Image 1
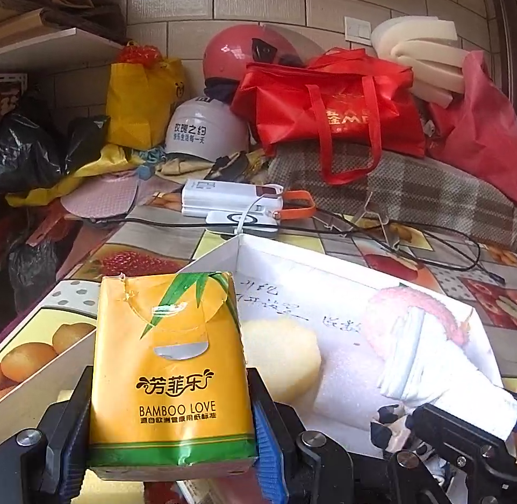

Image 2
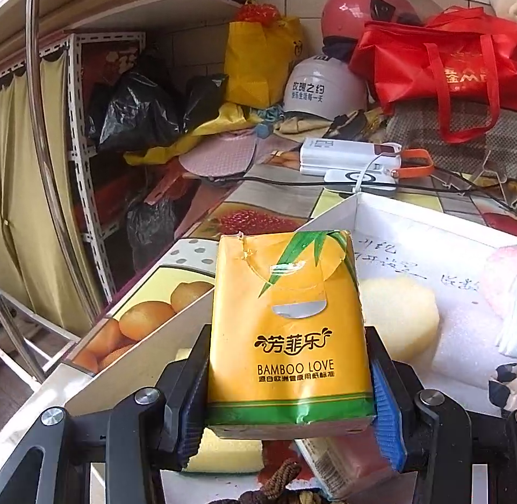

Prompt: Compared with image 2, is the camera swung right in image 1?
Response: Yes

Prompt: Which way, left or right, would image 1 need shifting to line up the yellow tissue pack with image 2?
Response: Right

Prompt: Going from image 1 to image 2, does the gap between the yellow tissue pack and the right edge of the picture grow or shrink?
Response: Shrink

